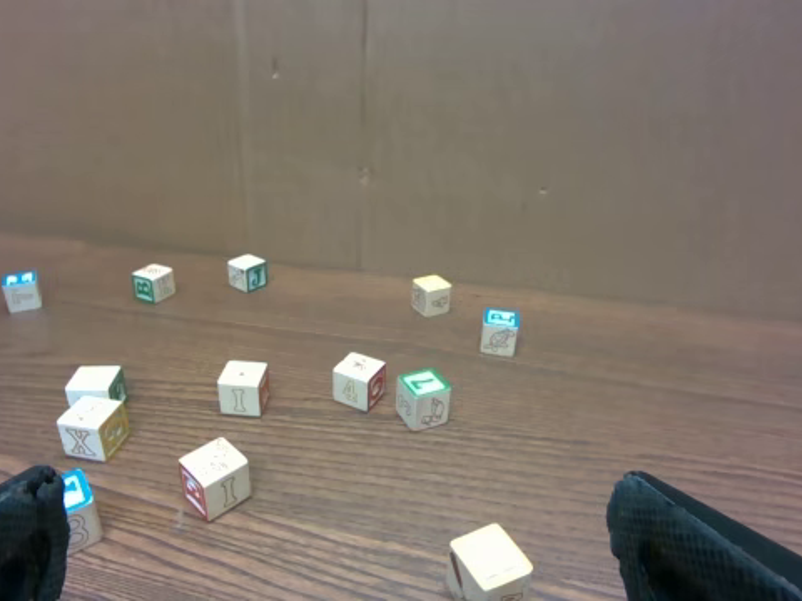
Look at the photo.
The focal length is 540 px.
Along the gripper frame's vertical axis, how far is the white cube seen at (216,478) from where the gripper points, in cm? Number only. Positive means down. 14.9
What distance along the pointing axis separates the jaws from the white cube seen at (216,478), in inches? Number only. 6.5
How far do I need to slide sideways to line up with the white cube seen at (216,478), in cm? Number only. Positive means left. 7.8
